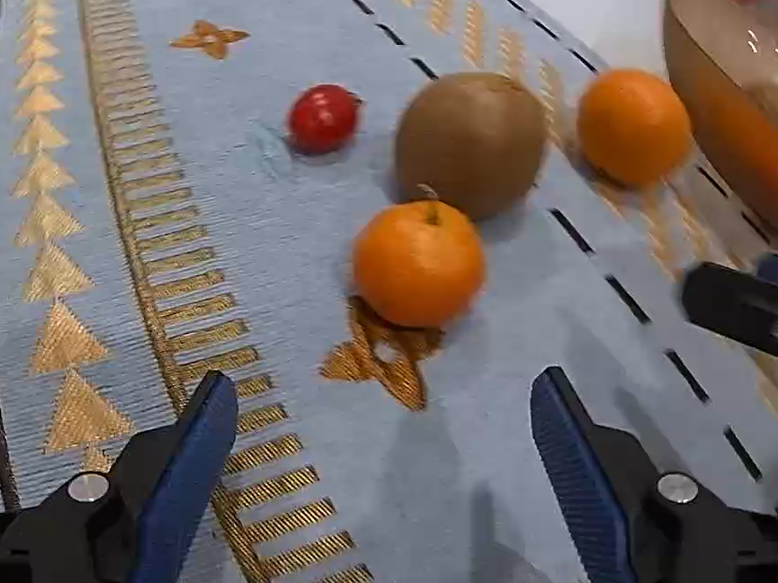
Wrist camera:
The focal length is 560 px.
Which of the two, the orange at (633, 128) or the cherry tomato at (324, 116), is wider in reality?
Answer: orange
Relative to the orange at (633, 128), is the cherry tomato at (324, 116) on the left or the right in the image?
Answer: left
